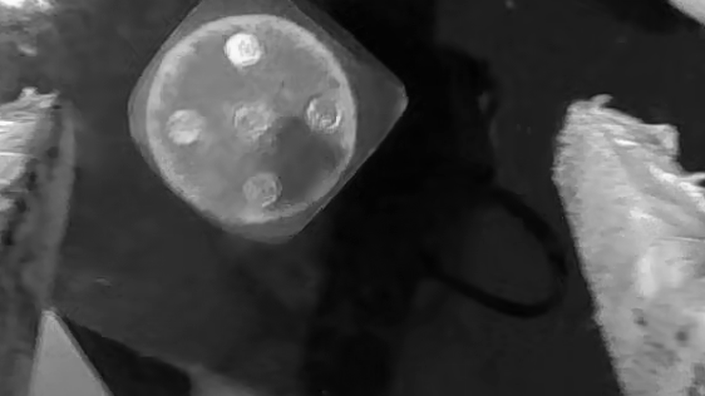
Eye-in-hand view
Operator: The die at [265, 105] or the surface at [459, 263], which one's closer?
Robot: The die at [265, 105]
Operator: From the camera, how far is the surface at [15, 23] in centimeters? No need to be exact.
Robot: 22 cm
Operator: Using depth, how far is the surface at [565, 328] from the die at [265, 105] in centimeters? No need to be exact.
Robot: 11 cm
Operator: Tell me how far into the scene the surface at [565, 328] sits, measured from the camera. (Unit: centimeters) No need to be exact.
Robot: 23 cm
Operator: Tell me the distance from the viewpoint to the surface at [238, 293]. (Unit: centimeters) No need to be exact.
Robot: 23 cm
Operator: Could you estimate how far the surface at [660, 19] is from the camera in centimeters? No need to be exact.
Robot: 21 cm
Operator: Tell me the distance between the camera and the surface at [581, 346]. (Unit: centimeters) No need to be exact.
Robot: 23 cm
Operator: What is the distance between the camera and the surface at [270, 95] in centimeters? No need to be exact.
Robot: 17 cm
